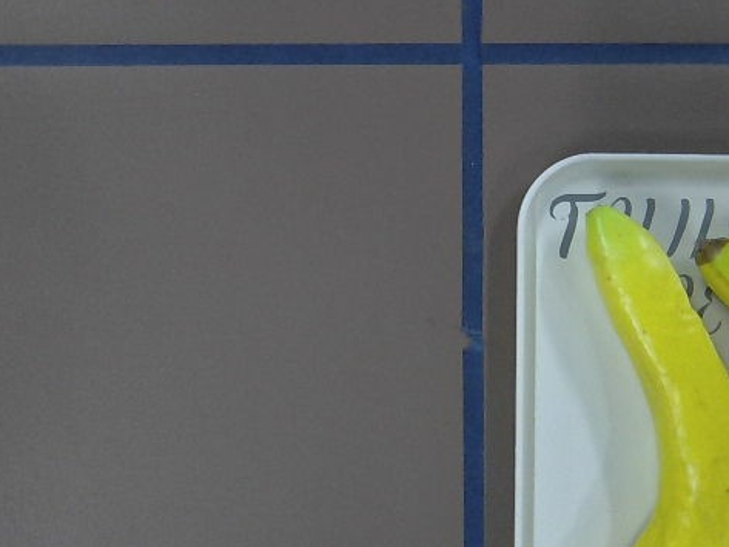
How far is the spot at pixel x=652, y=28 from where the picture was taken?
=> 33.9 centimetres
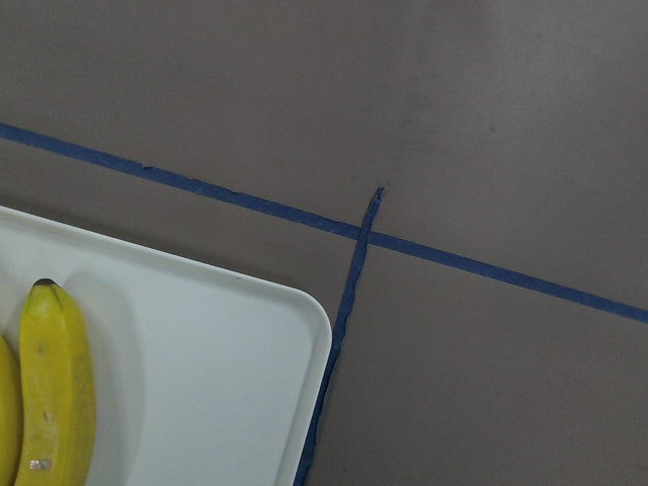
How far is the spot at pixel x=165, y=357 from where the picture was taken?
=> 32.2 centimetres
